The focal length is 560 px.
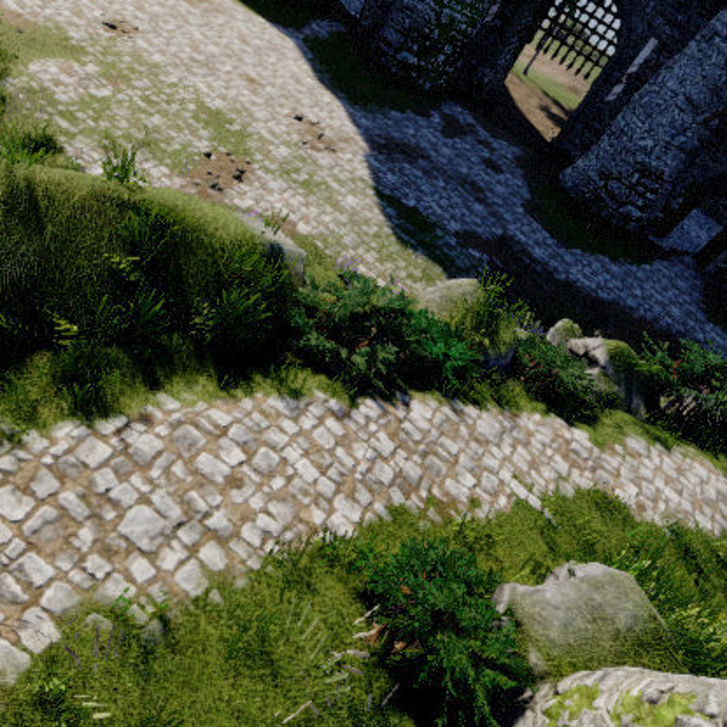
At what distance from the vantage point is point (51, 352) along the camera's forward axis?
672 cm

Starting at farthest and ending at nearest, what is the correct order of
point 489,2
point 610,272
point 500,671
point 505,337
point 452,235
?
point 489,2 > point 610,272 > point 452,235 > point 505,337 > point 500,671

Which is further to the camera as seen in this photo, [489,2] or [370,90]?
[489,2]

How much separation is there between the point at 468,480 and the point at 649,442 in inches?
215

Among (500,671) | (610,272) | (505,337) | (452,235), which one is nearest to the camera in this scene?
(500,671)

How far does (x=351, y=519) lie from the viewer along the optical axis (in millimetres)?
7251

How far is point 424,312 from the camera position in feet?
37.5

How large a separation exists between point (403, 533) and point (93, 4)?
69.5 ft

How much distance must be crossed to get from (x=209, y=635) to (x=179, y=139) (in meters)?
14.6

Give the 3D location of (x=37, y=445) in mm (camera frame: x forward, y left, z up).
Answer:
(5948, 3642, -923)

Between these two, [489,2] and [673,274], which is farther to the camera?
[489,2]

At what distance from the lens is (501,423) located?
10550 mm

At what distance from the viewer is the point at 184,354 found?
25.7 ft

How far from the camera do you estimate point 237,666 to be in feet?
17.7

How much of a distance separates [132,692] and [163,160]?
13803 millimetres

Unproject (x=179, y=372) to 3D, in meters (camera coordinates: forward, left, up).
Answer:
(7.64, 2.58, -0.13)

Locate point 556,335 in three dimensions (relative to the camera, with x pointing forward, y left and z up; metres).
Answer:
(13.97, -4.59, 0.65)

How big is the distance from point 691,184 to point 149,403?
2568 centimetres

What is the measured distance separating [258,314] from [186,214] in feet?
6.17

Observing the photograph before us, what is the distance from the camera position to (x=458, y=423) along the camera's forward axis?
386 inches

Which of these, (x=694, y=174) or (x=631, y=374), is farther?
(x=694, y=174)

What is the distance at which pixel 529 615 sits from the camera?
21.7 ft

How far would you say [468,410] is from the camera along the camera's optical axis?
33.6ft
